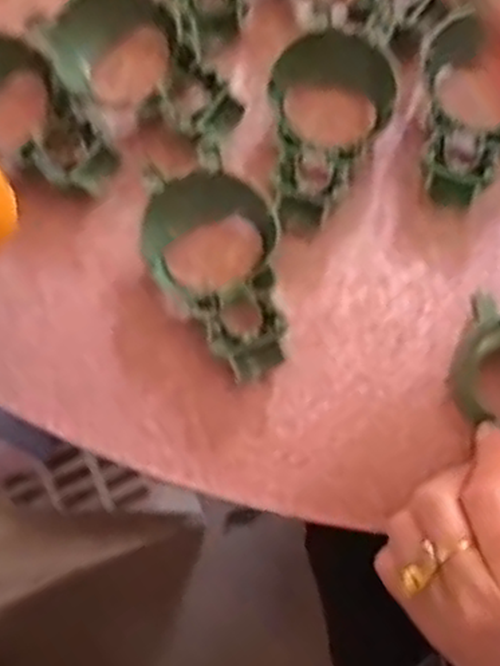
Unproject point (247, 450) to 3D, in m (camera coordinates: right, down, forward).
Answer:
(-0.001, 0.053, 0.356)

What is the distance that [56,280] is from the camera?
381mm

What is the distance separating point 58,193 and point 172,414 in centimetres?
11.8

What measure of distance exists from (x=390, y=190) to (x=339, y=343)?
7.9 cm

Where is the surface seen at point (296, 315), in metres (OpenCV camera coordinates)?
(0.023, -0.008, 0.370)

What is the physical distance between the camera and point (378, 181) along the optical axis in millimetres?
382

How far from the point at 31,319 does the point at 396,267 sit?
171 millimetres

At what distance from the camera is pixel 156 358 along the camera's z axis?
1.217 feet

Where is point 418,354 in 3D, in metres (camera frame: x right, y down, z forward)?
(0.078, 0.010, 0.361)

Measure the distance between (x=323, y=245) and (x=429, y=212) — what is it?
5.3cm

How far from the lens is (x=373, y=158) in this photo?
15.15 inches

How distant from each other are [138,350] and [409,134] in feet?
0.55

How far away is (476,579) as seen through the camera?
0.941 ft

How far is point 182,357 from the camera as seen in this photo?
371mm

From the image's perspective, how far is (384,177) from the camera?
38.2 centimetres

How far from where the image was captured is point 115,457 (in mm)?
356

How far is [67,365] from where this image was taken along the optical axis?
370mm

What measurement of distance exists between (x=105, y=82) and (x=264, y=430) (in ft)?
0.62
